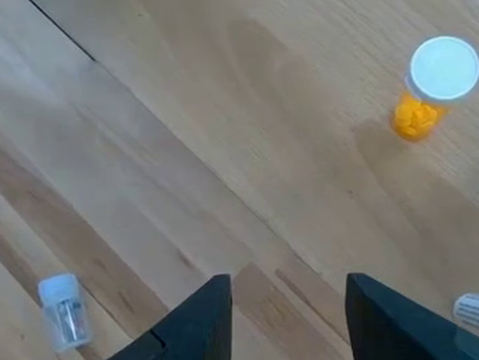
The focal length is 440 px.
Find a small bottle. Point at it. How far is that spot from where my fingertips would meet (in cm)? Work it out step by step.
Where the fingertips would meet: at (295, 291), depth ≈ 10.9 cm
Small bottle: at (443, 74), depth ≈ 16.9 cm
Forward = object depth − fingertip depth = 16.9 − 10.9 = 6.0 cm
Right of the fingertips ≈ 6.4 cm
Down from the fingertips ≈ -7.4 cm
Distance = √(forward² + right² + down²) = √(6.0² + 6.4² + (-7.4)²) = 11.5 cm
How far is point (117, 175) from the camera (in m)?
0.408
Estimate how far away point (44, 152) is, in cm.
42.1
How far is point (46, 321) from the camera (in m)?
0.400
